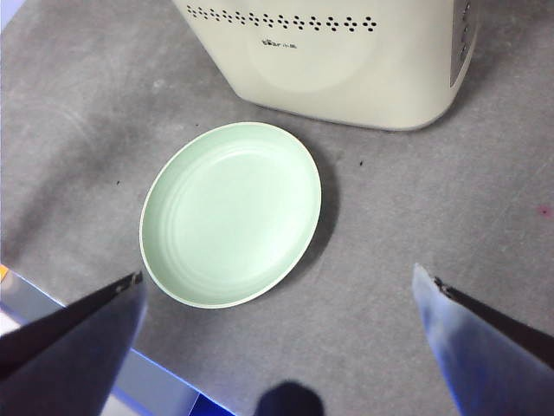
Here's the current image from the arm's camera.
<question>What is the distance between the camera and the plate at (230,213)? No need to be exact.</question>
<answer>About 41 centimetres.</answer>
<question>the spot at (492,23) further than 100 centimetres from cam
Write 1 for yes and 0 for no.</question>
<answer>0</answer>
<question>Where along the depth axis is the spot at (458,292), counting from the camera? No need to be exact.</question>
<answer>About 12 centimetres.</answer>
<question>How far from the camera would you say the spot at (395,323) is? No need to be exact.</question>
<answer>Depth: 32 centimetres.</answer>
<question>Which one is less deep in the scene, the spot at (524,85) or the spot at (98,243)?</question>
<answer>Closer: the spot at (524,85)</answer>
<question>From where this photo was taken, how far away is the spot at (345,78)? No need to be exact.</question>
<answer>The spot at (345,78) sits about 32 centimetres away.</answer>
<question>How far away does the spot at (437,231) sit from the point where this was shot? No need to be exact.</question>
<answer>Roughly 34 centimetres.</answer>
